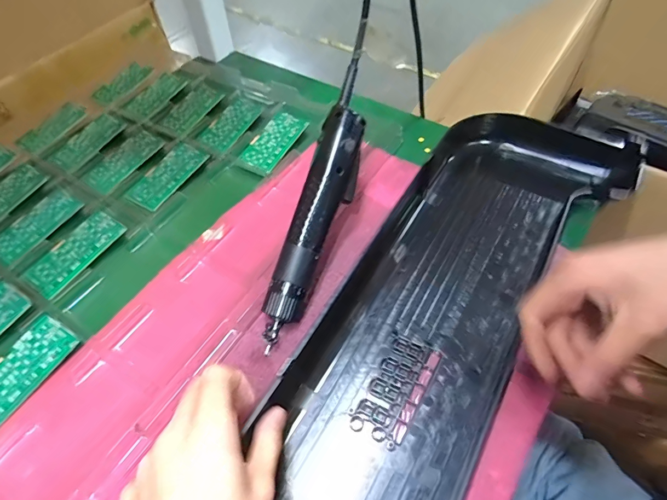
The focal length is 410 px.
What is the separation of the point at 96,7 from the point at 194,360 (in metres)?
0.960

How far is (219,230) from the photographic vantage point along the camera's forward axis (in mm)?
421

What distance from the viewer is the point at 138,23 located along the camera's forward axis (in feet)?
3.313

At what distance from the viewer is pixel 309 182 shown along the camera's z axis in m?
0.363

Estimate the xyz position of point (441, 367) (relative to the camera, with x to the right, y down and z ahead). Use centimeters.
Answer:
(8.5, 9.2, 32.3)

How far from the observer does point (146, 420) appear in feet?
1.021

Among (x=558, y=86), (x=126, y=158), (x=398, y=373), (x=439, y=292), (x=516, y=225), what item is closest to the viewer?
(x=398, y=373)

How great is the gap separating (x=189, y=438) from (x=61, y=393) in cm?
17.2

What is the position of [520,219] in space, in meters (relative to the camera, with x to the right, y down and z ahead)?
(0.188, -0.031, 0.413)

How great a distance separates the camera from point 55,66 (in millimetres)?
921

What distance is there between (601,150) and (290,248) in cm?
33.2

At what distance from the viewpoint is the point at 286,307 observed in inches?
13.38

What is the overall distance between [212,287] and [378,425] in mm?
191

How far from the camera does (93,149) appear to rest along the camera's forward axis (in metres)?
0.506

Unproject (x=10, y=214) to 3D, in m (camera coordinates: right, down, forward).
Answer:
(-0.347, -0.038, 0.442)

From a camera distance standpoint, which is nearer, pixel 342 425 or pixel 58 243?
pixel 342 425

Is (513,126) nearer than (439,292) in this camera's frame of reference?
No

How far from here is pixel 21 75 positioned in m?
0.872

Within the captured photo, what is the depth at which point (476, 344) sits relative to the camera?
13.14 inches

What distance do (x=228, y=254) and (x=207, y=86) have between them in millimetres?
299

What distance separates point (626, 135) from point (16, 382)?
97.0 cm

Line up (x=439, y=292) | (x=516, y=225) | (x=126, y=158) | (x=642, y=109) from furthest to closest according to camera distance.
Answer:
(x=642, y=109)
(x=126, y=158)
(x=516, y=225)
(x=439, y=292)

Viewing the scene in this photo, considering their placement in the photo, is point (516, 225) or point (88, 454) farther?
point (516, 225)
